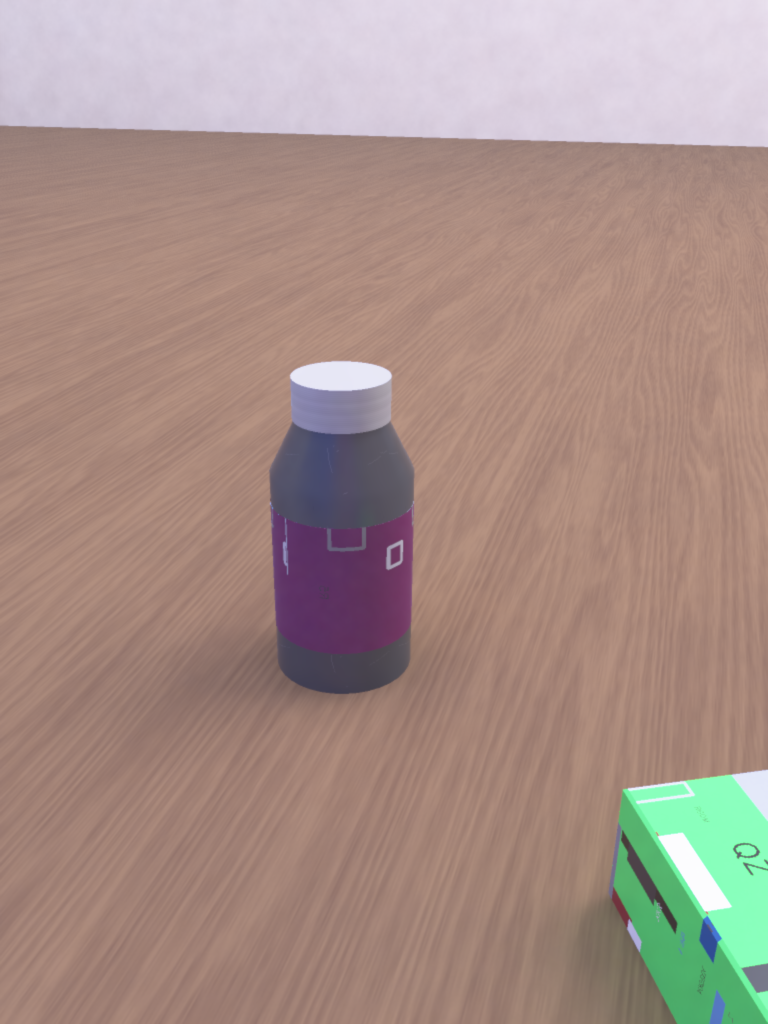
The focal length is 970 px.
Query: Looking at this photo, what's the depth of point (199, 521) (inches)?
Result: 16.7
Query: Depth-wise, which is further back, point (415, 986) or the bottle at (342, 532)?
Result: bottle at (342, 532)
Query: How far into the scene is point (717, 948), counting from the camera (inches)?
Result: 7.2
